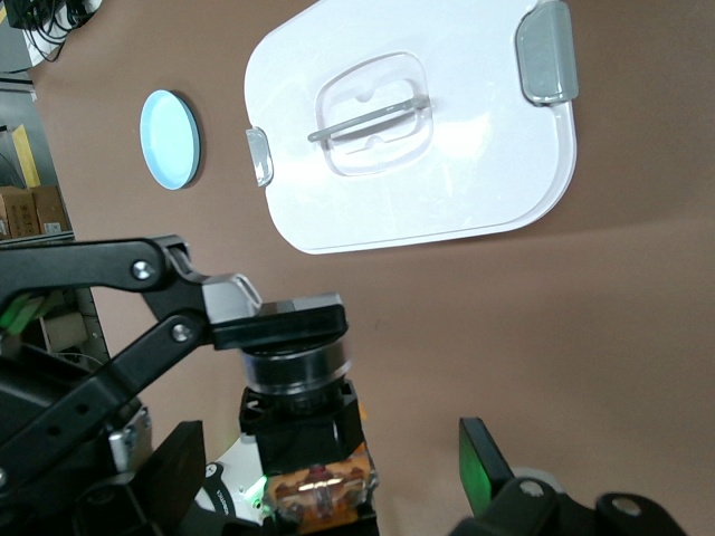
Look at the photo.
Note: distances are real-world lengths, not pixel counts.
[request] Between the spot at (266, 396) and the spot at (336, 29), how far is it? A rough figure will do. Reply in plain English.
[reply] The segment joining the spot at (336, 29) and the spot at (266, 396) has a length of 37 centimeters.
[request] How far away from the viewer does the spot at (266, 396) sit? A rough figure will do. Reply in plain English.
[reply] From the viewpoint of this photo, the spot at (266, 396) is 13 centimeters away.
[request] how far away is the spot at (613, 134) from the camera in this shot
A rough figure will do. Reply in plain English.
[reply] The range from the camera to the spot at (613, 134) is 42 centimeters.
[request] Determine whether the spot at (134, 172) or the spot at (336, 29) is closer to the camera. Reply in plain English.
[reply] Comparing the spot at (134, 172) with the spot at (336, 29), the nearer to the camera is the spot at (336, 29).
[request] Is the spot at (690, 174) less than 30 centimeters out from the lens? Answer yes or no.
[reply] no
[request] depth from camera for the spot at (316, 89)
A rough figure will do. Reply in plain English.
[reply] In camera coordinates, the spot at (316, 89) has a depth of 43 centimeters.
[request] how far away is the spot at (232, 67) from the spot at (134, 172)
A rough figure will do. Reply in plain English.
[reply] The direct distance between the spot at (134, 172) and the spot at (232, 67) works out to 41 centimeters.
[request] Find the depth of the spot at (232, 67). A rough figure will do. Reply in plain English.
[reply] Relative to the camera, the spot at (232, 67) sits at a depth of 71 centimeters.
